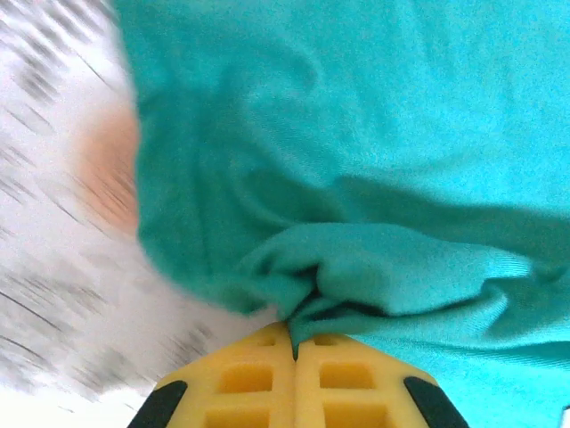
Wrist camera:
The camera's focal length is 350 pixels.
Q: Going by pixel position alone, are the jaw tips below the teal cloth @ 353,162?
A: yes
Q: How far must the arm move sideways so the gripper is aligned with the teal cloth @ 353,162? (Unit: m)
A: 0.02 metres right
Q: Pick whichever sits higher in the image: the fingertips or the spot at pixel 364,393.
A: the fingertips
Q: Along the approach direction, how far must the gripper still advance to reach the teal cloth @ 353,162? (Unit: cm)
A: 4 centimetres
